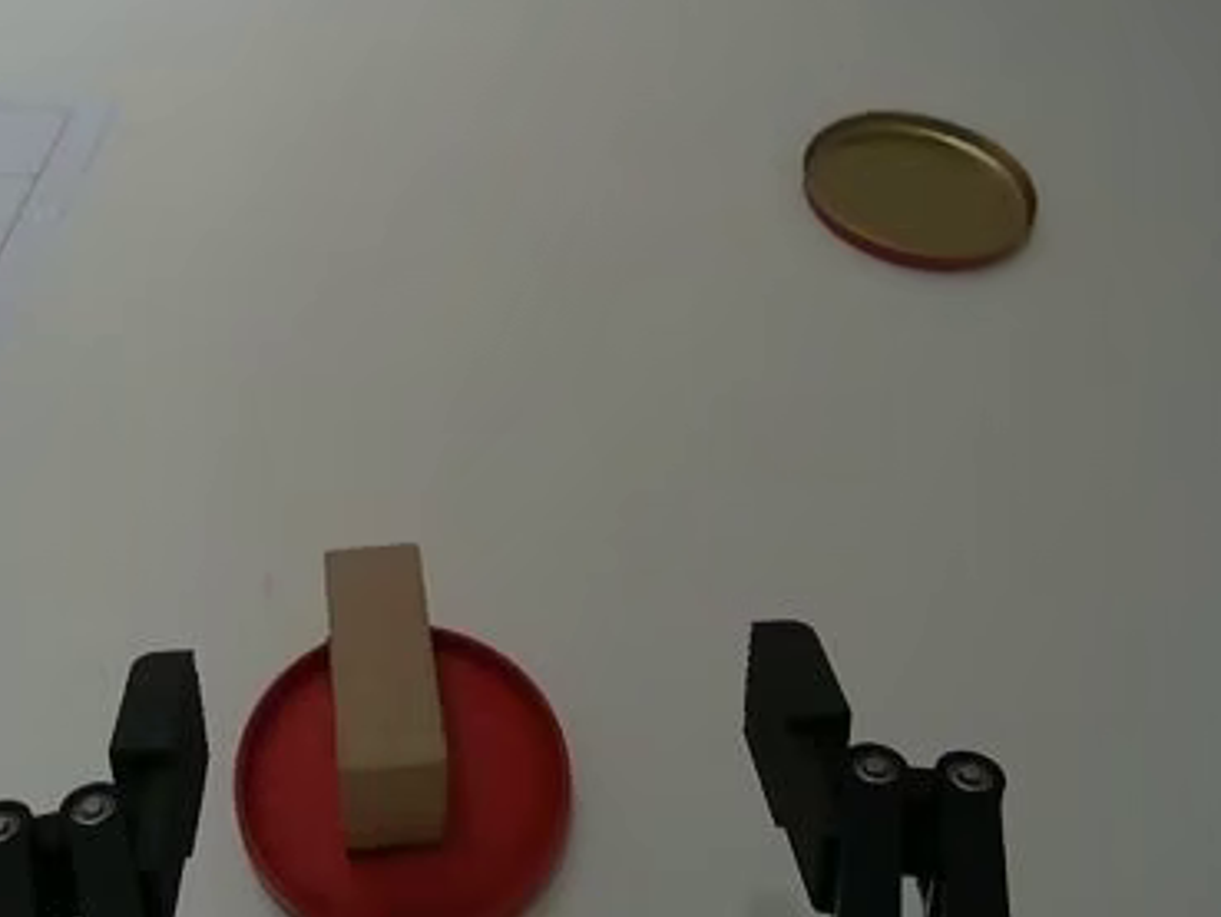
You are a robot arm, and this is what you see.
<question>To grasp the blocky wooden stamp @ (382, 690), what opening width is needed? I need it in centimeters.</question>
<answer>approximately 1.8 cm</answer>
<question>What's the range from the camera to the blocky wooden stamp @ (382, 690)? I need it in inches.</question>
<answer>approximately 8.9 in</answer>
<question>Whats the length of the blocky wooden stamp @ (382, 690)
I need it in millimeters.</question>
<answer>approximately 54 mm</answer>
